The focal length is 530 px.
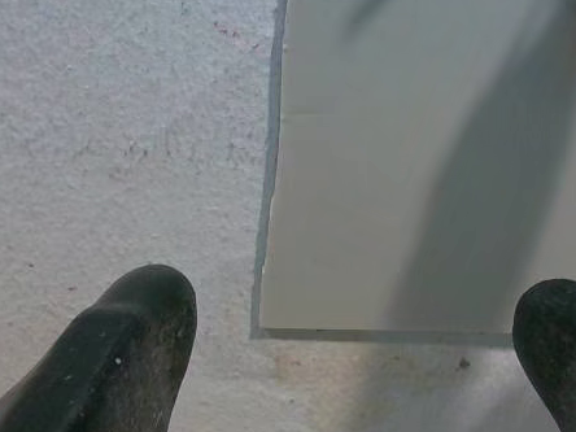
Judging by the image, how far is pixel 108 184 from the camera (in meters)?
0.182

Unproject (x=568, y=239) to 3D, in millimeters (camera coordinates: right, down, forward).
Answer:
(109, 9, 196)

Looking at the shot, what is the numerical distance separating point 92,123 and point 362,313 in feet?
0.387

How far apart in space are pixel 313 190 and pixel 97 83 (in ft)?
0.253

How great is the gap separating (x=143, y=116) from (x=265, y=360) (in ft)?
0.339

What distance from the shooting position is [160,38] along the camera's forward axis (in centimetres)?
16.8

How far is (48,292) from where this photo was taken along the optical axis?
19.4 centimetres

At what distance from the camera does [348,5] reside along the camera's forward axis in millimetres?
166

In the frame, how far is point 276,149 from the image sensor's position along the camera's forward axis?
18.1 centimetres

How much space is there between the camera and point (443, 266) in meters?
0.198

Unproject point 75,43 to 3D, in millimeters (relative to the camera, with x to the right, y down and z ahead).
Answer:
(-64, -52, 167)

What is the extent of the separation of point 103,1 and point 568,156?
163 millimetres

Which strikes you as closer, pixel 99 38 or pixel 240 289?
pixel 99 38

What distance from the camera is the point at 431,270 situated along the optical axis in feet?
0.650

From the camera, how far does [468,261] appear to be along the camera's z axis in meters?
0.197

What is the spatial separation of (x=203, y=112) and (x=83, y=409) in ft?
0.421

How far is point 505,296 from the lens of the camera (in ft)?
0.669

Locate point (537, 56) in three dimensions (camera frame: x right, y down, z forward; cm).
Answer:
(8.3, -5.3, 17.3)

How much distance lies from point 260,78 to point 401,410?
151 millimetres
